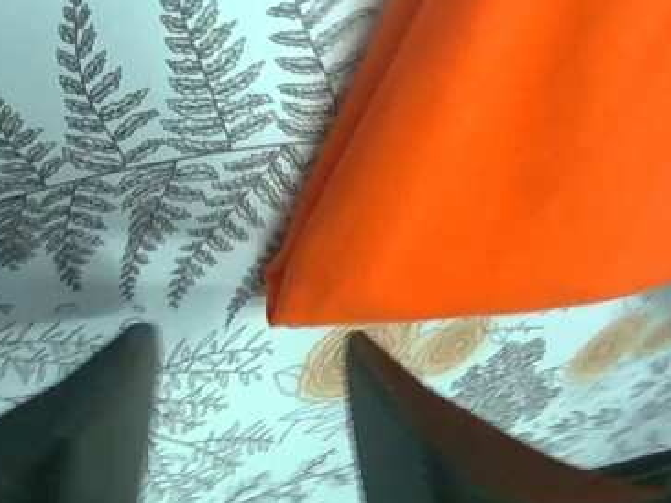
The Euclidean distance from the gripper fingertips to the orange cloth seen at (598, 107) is 0.094 m.
